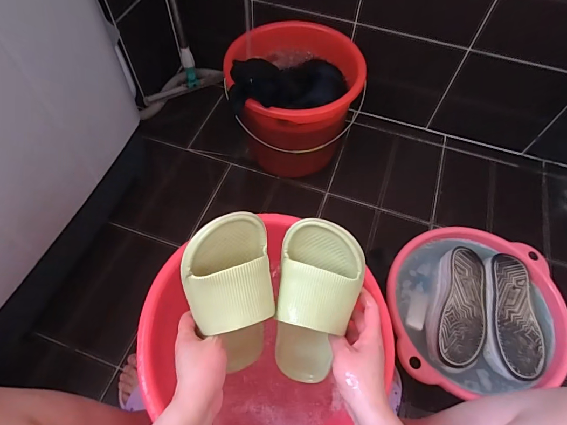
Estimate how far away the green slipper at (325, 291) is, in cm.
44.3
